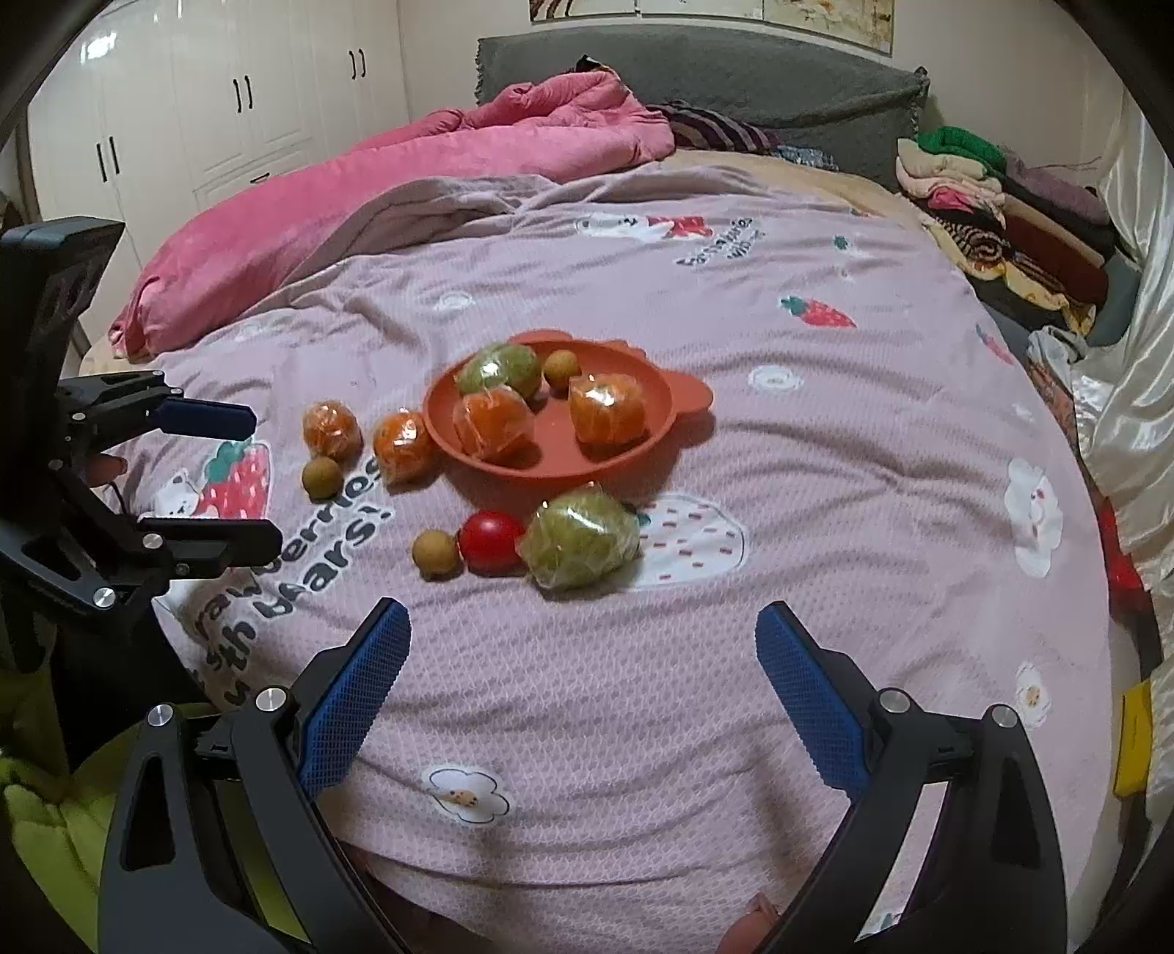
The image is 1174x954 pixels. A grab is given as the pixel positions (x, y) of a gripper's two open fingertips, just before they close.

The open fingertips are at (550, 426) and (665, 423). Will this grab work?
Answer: Yes

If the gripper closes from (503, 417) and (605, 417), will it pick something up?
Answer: No

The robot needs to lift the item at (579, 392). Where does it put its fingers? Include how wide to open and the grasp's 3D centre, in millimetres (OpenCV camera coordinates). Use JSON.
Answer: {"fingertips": [[554, 428], [661, 423]], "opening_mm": 59, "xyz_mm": [14, -32, 246]}

